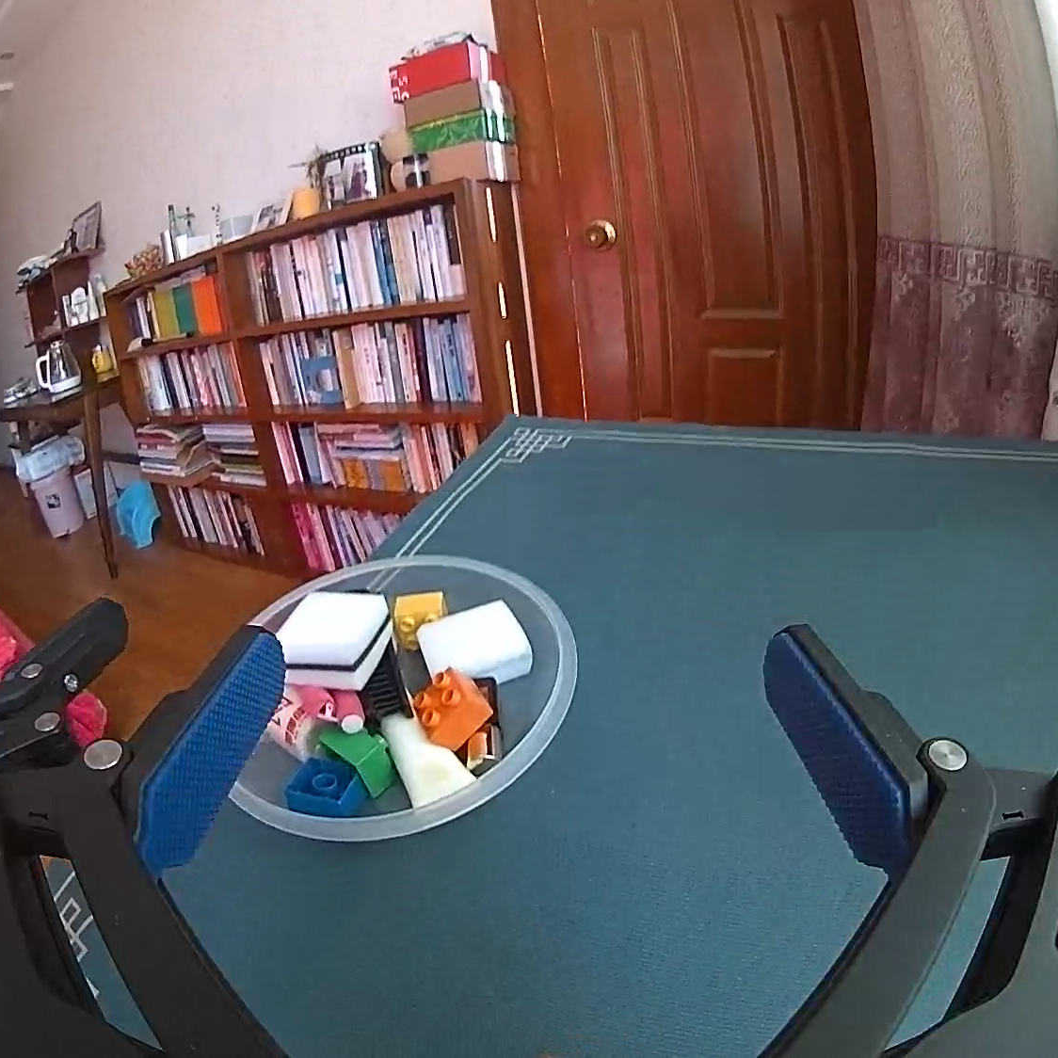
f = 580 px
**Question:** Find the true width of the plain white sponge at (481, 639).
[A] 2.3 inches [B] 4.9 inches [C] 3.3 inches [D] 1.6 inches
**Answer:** A

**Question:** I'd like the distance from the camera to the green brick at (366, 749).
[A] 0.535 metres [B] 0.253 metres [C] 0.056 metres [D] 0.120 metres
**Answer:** B

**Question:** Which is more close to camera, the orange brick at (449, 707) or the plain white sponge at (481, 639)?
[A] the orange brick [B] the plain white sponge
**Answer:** A

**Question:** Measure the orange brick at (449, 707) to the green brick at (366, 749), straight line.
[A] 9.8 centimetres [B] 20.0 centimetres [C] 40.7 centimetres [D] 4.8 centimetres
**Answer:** D

